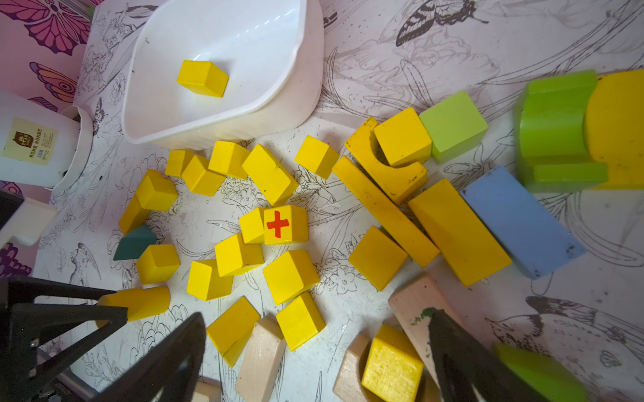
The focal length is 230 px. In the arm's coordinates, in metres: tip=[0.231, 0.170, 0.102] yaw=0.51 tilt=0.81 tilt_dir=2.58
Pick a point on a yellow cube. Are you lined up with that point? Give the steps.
Yellow cube: pixel (202, 77)
Where the gripper would land if it went straight down: (371, 292)
Offset right in the picture ≈ -0.180 m
Offset up in the picture ≈ 0.217 m
Picture right, in the arm's axes = (cos(yaw), sin(yaw)) = (cos(0.51), sin(0.51)) = (0.873, 0.488)
Picture up, in the arm's axes = (-sin(yaw), cos(yaw)) = (-0.488, 0.873)
Move = offset right × picture right + offset up × picture up = -0.180 × (0.873, 0.488) + 0.217 × (-0.488, 0.873) = (-0.263, 0.102) m
Target = tip + move = (0.231, 0.170) + (-0.263, 0.102) = (-0.032, 0.272) m
Distance to move = √((-0.263)² + 0.102²) = 0.282 m
Lined up (within 0.02 m)? 0.282 ≥ 0.02, so no
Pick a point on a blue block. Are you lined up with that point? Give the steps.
Blue block: pixel (540, 243)
Where the gripper would land if it went straight down: (371, 292)
Offset right in the picture ≈ 0.101 m
Offset up in the picture ≈ 0.033 m
Picture right, in the arm's axes = (cos(yaw), sin(yaw)) = (cos(0.51), sin(0.51)) = (0.873, 0.488)
Picture up, in the arm's axes = (-sin(yaw), cos(yaw)) = (-0.488, 0.873)
Move = offset right × picture right + offset up × picture up = 0.101 × (0.873, 0.488) + 0.033 × (-0.488, 0.873) = (0.072, 0.078) m
Target = tip + move = (0.231, 0.170) + (0.072, 0.078) = (0.303, 0.248) m
Distance to move = √(0.072² + 0.078²) = 0.106 m
Lined up (within 0.02 m)? 0.106 ≥ 0.02, so no
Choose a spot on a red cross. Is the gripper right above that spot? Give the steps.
Red cross: pixel (278, 223)
Where the gripper would land if it went straight down: (371, 292)
Offset right in the picture ≈ -0.068 m
Offset up in the picture ≈ 0.050 m
Picture right, in the arm's axes = (cos(yaw), sin(yaw)) = (cos(0.51), sin(0.51)) = (0.873, 0.488)
Picture up, in the arm's axes = (-sin(yaw), cos(yaw)) = (-0.488, 0.873)
Move = offset right × picture right + offset up × picture up = -0.068 × (0.873, 0.488) + 0.050 × (-0.488, 0.873) = (-0.084, 0.010) m
Target = tip + move = (0.231, 0.170) + (-0.084, 0.010) = (0.147, 0.180) m
Distance to move = √((-0.084)² + 0.010²) = 0.085 m
Lined up (within 0.02 m)? 0.085 ≥ 0.02, so no
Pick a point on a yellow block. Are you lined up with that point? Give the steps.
Yellow block: pixel (473, 252)
Where the gripper would land if it went straight down: (371, 292)
Offset right in the picture ≈ 0.068 m
Offset up in the picture ≈ 0.028 m
Picture right, in the arm's axes = (cos(yaw), sin(yaw)) = (cos(0.51), sin(0.51)) = (0.873, 0.488)
Picture up, in the arm's axes = (-sin(yaw), cos(yaw)) = (-0.488, 0.873)
Move = offset right × picture right + offset up × picture up = 0.068 × (0.873, 0.488) + 0.028 × (-0.488, 0.873) = (0.046, 0.058) m
Target = tip + move = (0.231, 0.170) + (0.046, 0.058) = (0.277, 0.228) m
Distance to move = √(0.046² + 0.058²) = 0.074 m
Lined up (within 0.02 m)? 0.074 ≥ 0.02, so no
